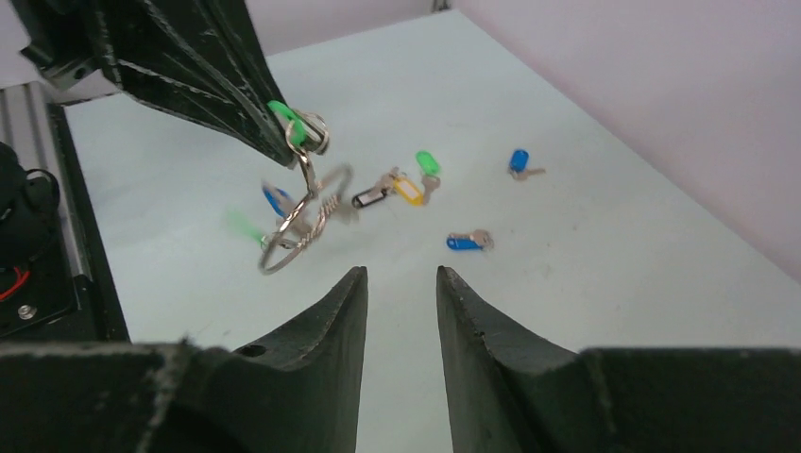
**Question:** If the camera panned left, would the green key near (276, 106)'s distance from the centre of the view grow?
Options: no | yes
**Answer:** no

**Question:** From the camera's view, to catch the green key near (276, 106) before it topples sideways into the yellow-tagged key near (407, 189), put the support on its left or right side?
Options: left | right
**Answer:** right

